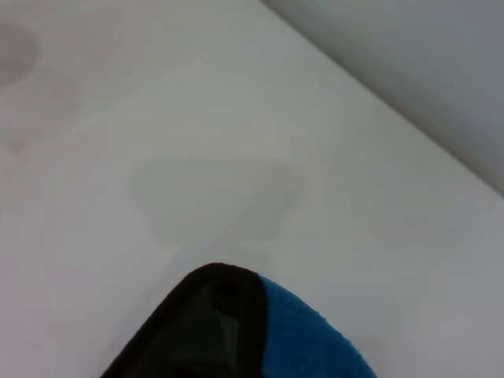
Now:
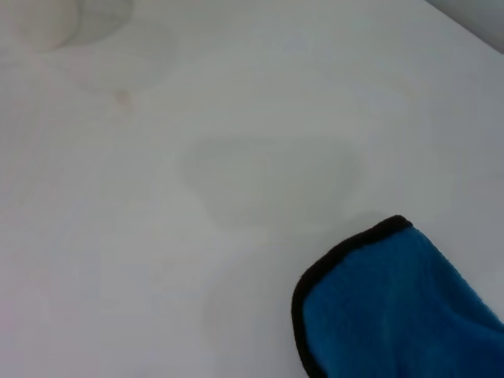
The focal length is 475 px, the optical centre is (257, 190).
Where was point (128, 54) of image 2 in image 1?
[27, 105]
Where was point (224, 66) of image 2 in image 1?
[127, 119]
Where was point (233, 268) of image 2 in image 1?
[121, 332]
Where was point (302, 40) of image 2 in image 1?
[207, 93]
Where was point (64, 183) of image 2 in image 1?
out of view
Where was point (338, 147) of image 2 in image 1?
[236, 202]
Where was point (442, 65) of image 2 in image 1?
[339, 121]
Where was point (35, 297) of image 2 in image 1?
out of view
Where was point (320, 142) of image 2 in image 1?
[219, 197]
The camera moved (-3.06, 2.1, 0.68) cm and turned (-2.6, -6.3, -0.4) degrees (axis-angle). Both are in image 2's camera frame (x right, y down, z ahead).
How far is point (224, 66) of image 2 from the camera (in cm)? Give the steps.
Match in image 1: (127, 119)
Lens distortion: small
Corrected for the turn = (127, 119) rotated by (2.6, 6.3, 0.4) degrees = (182, 98)
Parallax in x = 182 - 224 = -42 px
Pixels from centre = 182 - 257 = -75 px
Depth = (focal length * move right - pixels from centre * move ahead) / parallax = (475 * (-3.06) - (-75) * 0.68) / (-42) = (-1453.5 - (-51)) / (-42) = -1402.5 / (-42) = 33.4 cm
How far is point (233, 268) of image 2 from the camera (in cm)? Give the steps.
Match in image 1: (121, 332)
Lens distortion: small
Corrected for the turn = (121, 332) rotated by (2.6, 6.3, 0.4) degrees = (176, 305)
Parallax in x = 176 - 233 = -57 px
Pixels from centre = 176 - 257 = -81 px
Depth = (focal length * move right - pixels from centre * move ahead) / parallax = (475 * (-3.06) - (-81) * 0.68) / (-57) = (-1453.5 - (-55.08)) / (-57) = -1398.42 / (-57) = 24.5 cm
